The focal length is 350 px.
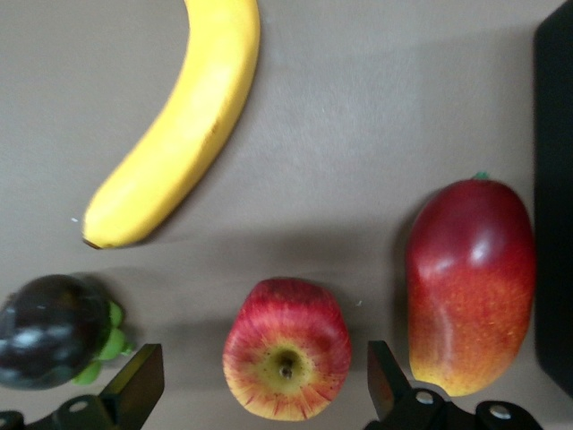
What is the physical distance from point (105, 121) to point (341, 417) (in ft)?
0.804

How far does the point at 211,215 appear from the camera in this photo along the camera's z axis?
218 millimetres

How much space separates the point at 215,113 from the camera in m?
0.176

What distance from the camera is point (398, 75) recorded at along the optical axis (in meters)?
0.206

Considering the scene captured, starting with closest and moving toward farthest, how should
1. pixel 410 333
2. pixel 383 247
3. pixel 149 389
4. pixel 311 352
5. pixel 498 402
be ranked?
pixel 498 402, pixel 149 389, pixel 311 352, pixel 410 333, pixel 383 247

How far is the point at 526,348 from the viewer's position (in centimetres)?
22.2

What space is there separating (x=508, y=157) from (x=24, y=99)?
0.300 m

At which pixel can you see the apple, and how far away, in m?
(286, 359), 0.170 m

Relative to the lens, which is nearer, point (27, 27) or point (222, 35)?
point (222, 35)

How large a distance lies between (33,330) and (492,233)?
0.768 feet

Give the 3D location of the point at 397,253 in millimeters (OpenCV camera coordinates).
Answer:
(68, 22, 217)

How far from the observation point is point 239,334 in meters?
0.169

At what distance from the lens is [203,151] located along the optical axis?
7.18 inches

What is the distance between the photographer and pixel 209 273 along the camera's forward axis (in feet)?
0.729

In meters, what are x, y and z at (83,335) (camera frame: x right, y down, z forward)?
(-0.113, 0.064, 0.189)

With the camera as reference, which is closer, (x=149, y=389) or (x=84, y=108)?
(x=149, y=389)

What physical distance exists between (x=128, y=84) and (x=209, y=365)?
0.610 ft

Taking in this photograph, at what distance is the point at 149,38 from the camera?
208mm

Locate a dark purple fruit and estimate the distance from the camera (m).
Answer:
(45, 332), 0.178 m
